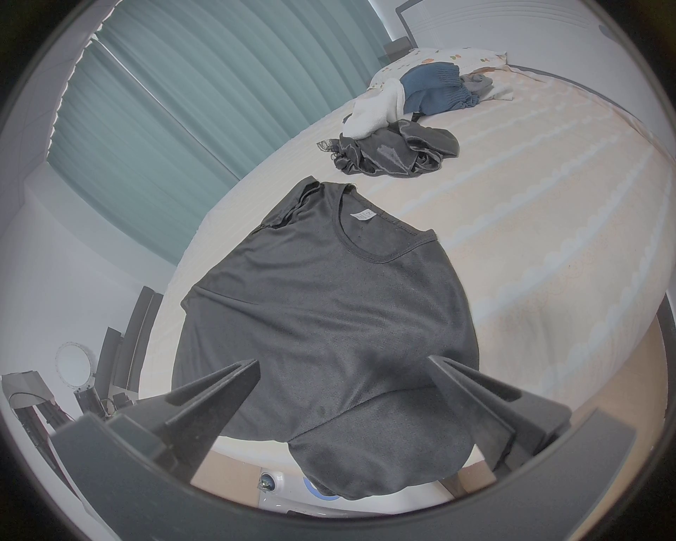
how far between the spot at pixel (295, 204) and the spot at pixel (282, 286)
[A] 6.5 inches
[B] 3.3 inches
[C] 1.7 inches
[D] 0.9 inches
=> A
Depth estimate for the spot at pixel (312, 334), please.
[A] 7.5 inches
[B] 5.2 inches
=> A
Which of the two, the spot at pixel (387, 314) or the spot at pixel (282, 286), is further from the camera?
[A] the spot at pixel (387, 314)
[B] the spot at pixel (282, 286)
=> B
